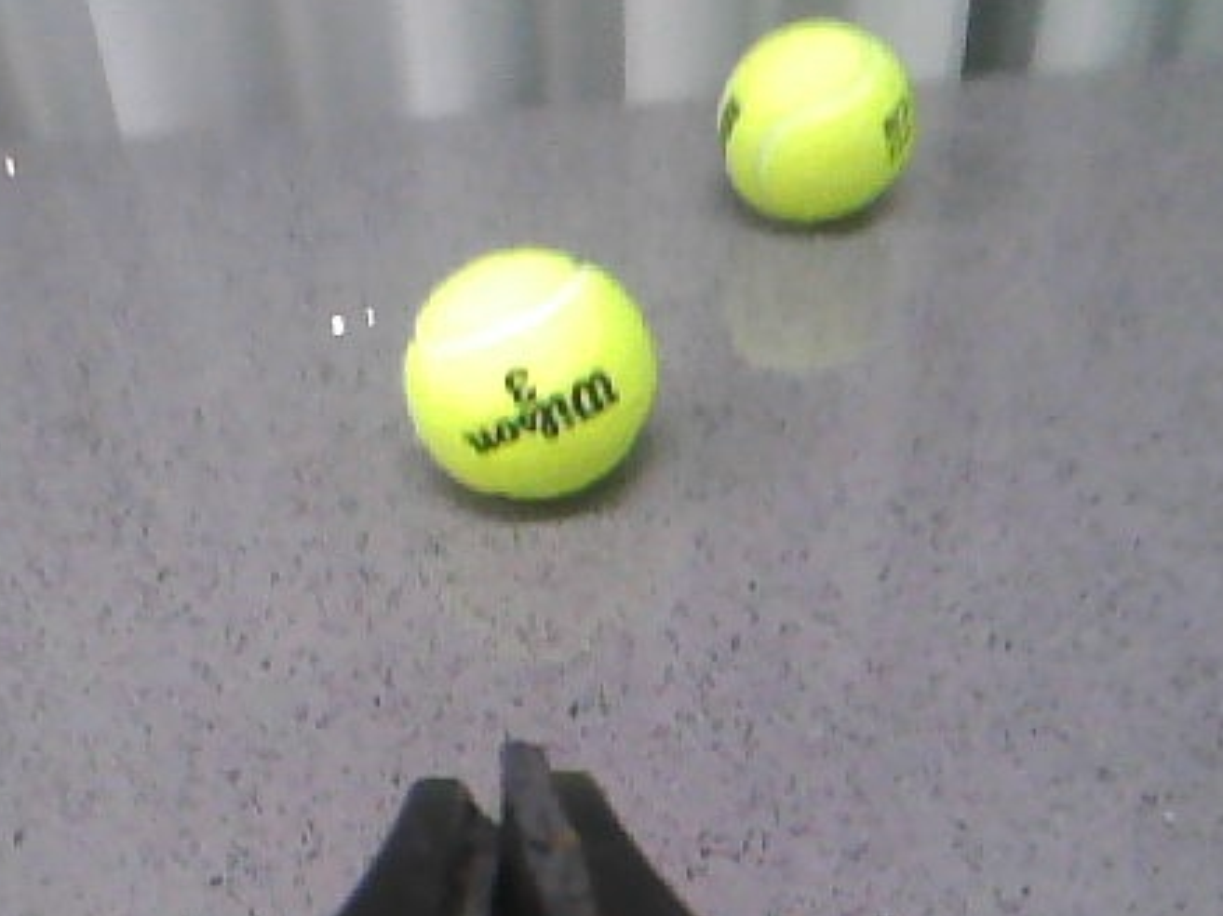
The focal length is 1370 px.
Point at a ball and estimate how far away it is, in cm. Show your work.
Pixel: (531, 367)
Edges: (530, 249), (530, 498)
Size in the image = 498 - 249 = 249 px
Physical size ≈ 6.4 cm
Depth = focal length × physical size / size in the image = 1370 × 6.4 / 249 = 35.2 cm
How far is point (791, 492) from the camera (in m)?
0.375
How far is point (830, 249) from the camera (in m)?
0.479
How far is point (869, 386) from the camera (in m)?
0.411
